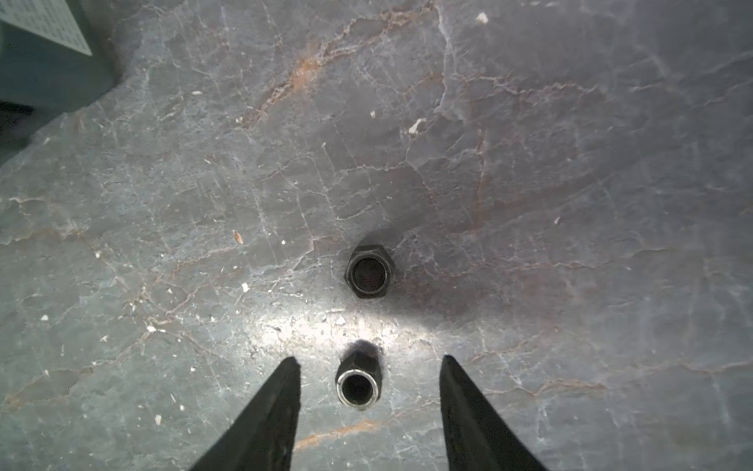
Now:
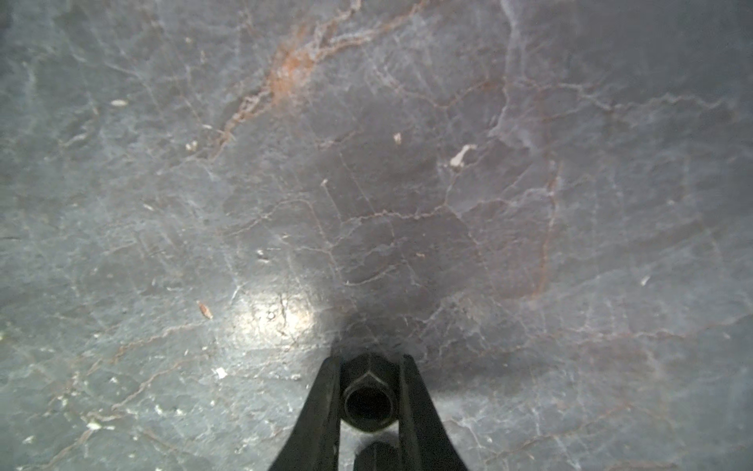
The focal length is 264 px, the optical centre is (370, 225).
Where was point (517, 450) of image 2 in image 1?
[468, 364]
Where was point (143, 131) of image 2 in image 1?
[210, 110]
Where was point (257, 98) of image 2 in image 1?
[282, 88]
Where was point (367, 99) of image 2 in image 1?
[353, 88]
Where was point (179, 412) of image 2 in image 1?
[212, 319]
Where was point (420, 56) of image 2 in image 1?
[387, 61]
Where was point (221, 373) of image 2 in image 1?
[245, 288]
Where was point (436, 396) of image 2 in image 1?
[402, 312]
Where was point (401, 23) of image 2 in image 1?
[375, 40]
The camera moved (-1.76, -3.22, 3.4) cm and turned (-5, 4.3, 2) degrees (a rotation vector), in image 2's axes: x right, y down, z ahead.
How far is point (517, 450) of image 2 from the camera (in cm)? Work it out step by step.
Match in image 1: (468, 364)
Lens distortion: small, but non-square pixels can throw off triangulation
Depth ≈ 10.3 cm
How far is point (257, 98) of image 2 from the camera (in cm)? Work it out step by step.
Match in image 1: (282, 88)
Lens distortion: small, but non-square pixels can throw off triangulation
Depth ≈ 7.9 cm
